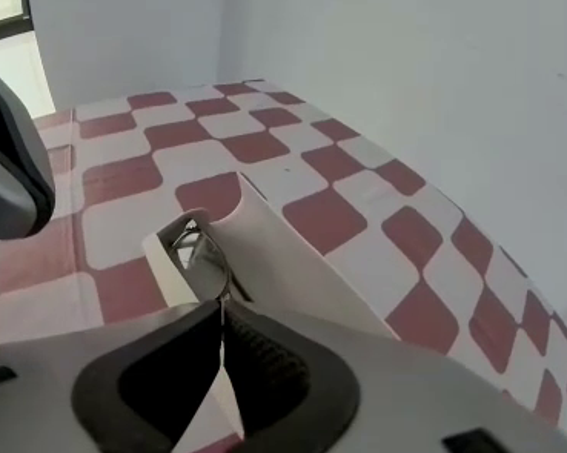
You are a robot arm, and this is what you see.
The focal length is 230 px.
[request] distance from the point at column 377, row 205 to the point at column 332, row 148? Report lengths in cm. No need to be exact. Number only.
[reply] 12
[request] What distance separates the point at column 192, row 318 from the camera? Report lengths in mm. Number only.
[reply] 93
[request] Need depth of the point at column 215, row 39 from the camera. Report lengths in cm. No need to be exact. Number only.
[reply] 109
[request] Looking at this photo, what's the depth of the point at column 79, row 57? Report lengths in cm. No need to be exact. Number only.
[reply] 62
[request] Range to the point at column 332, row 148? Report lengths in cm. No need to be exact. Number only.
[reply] 35
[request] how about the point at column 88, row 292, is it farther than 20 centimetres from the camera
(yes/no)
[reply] no
